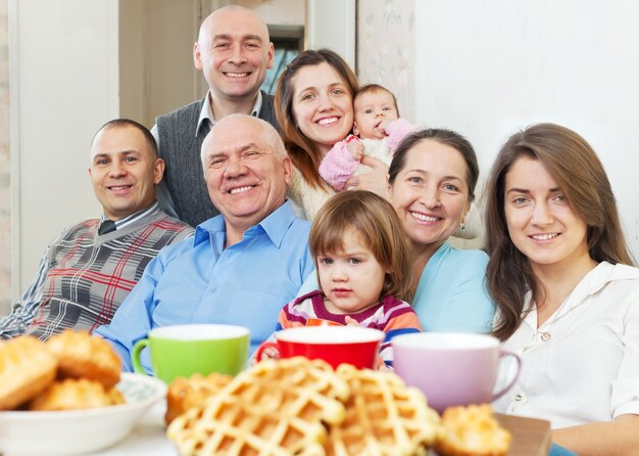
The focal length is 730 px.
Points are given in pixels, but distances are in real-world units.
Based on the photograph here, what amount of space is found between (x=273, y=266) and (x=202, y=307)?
0.20 m

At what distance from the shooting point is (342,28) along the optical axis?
11.7 ft

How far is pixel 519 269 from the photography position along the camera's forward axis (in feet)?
5.12

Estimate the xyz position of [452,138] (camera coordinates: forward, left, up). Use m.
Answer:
(1.72, -0.31, 0.21)

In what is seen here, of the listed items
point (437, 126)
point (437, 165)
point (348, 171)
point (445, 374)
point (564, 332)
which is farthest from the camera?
point (437, 126)

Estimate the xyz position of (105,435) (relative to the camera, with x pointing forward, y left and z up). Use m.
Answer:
(0.68, 0.20, -0.19)

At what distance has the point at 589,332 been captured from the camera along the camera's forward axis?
1.34 metres

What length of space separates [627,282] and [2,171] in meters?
3.20

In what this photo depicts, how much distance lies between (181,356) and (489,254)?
103cm

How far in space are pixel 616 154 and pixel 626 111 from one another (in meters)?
0.10

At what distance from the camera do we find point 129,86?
173 inches

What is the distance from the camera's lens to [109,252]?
227 cm

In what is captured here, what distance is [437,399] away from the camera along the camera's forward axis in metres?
0.74

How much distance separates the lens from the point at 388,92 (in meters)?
2.32

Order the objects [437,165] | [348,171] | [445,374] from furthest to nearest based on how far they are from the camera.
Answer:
[348,171] > [437,165] > [445,374]

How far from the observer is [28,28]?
144 inches

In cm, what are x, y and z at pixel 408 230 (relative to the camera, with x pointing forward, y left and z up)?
(166, -20, -1)

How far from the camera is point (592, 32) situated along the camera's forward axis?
1661 mm

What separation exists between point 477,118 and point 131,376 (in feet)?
5.47

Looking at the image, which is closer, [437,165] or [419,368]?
[419,368]

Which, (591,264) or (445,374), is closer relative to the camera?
(445,374)

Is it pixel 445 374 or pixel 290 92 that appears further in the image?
pixel 290 92

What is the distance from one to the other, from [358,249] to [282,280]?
33 cm
